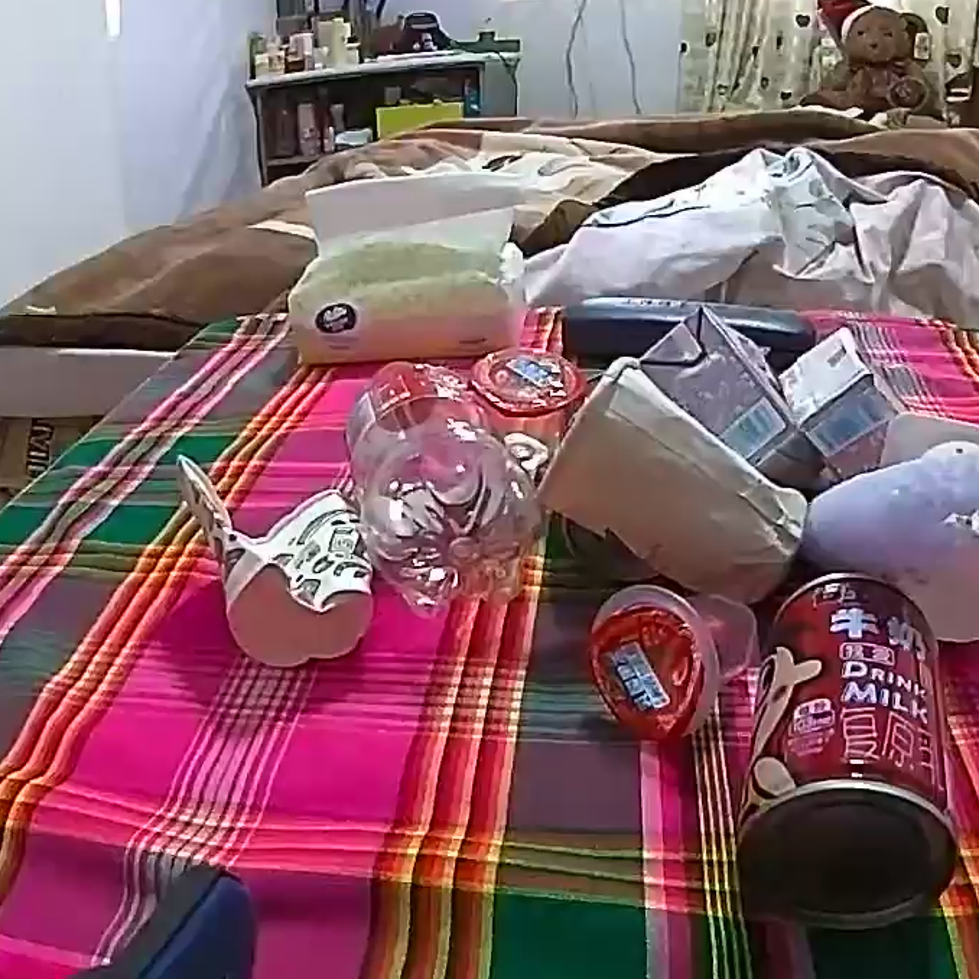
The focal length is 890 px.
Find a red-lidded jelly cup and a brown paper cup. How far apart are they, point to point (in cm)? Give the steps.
Red-lidded jelly cup: pixel (654, 663), depth ≈ 25.5 cm
Brown paper cup: pixel (669, 491), depth ≈ 27.6 cm
Offset across the image ≈ 5.3 cm
Depth offset = 27.6 − 25.5 = 2.1 cm
Distance = √(offset across the image² + depth offset²) = √(5.3² + 2.1²) = 5.7 cm
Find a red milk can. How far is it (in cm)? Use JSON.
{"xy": [849, 735], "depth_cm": 18.7}
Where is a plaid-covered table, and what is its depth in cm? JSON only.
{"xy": [400, 867], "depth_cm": 21.3}
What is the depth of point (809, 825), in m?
0.185
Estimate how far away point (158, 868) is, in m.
0.204
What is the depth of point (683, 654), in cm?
24.7
